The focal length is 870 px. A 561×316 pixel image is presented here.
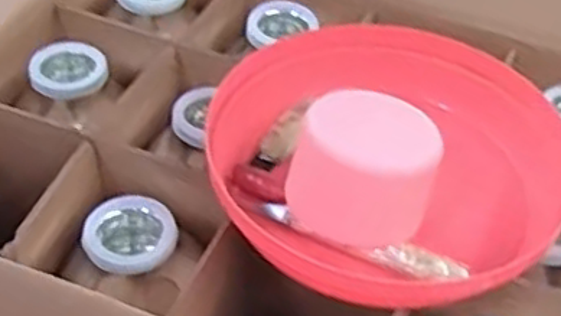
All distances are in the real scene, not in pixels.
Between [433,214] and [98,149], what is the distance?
230mm

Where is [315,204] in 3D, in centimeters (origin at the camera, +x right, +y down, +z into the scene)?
(2.1, 2.9, 54.1)

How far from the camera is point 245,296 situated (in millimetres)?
654

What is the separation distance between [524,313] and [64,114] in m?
0.354

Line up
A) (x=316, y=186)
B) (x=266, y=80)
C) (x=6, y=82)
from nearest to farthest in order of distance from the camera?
(x=316, y=186), (x=266, y=80), (x=6, y=82)

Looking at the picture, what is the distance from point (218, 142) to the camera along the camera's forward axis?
0.562m

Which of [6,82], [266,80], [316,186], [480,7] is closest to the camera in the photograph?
[316,186]

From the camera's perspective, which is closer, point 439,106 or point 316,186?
point 316,186

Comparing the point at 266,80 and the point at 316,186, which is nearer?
the point at 316,186

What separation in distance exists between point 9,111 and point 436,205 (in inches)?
12.26

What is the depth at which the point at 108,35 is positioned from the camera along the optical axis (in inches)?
28.09

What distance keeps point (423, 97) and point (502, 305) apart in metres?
0.150

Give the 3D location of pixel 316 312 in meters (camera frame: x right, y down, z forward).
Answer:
(0.027, 0.116, 0.653)

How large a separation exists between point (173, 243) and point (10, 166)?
177 millimetres

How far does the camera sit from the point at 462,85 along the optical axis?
59.9cm

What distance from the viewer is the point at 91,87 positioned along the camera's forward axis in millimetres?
648

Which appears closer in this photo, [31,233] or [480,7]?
[31,233]

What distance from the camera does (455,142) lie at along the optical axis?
1.962ft

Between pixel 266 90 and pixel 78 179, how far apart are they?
0.140m

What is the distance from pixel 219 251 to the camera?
21.51 inches

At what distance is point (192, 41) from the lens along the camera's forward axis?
2.287 ft

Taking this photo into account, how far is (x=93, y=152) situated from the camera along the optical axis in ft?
1.948

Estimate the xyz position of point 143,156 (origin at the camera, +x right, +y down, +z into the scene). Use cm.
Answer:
(-9.7, -0.1, 61.2)
